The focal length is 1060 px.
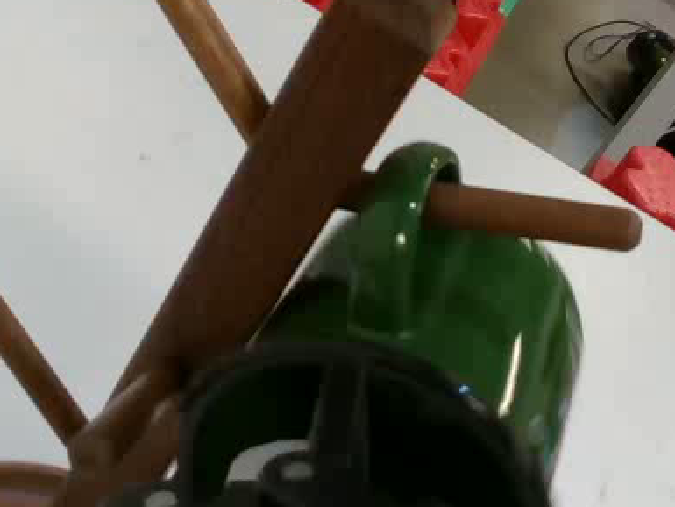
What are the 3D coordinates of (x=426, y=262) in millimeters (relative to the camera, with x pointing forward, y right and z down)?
(233, 20, 2)

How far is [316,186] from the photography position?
0.221 meters

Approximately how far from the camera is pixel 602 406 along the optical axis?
0.655 meters

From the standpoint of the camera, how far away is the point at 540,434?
0.216 m

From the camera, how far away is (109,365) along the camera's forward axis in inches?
20.51

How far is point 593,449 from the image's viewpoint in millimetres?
624

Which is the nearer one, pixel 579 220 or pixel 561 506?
pixel 579 220

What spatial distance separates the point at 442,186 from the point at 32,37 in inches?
19.89

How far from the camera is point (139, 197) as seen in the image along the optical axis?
608 mm

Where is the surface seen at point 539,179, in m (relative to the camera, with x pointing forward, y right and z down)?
(0.806, 0.155, -0.057)

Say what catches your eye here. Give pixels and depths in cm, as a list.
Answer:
- green mug (454, 307): 22.5 cm

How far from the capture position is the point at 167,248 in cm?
59.0

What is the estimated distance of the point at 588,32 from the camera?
2251 mm

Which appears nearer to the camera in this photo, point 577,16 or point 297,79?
point 297,79

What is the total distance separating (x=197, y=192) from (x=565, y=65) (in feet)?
5.261

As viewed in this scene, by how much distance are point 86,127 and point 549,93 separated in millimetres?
1483

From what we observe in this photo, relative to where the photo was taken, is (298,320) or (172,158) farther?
(172,158)

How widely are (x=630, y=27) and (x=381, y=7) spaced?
7.650 ft
